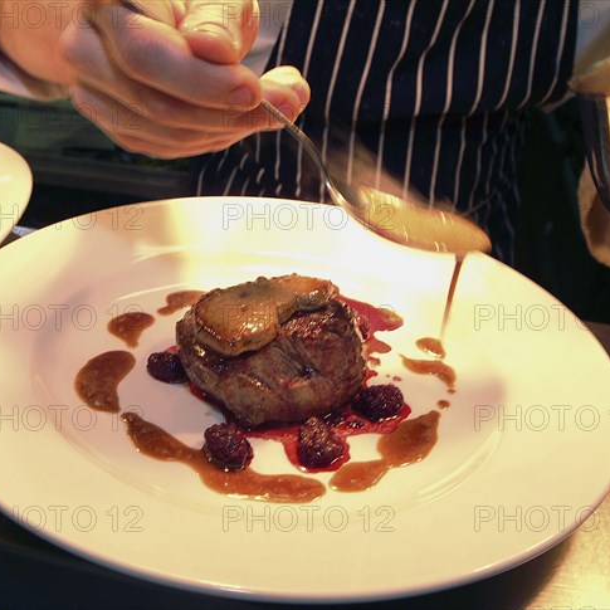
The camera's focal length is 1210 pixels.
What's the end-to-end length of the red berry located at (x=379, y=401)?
21 mm
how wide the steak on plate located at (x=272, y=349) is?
78 mm
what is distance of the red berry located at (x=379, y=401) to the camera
503 mm
